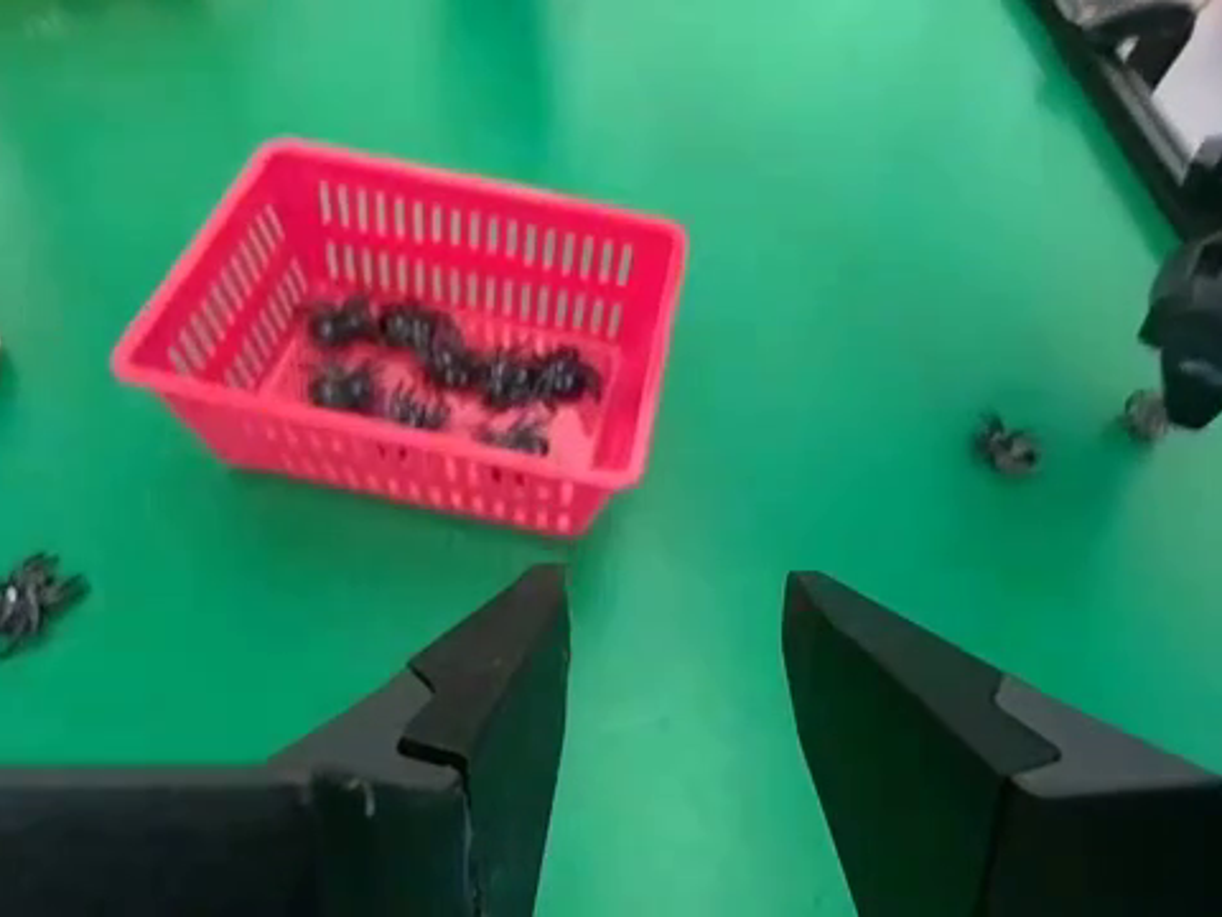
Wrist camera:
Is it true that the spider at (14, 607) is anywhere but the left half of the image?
no
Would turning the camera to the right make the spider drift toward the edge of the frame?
yes
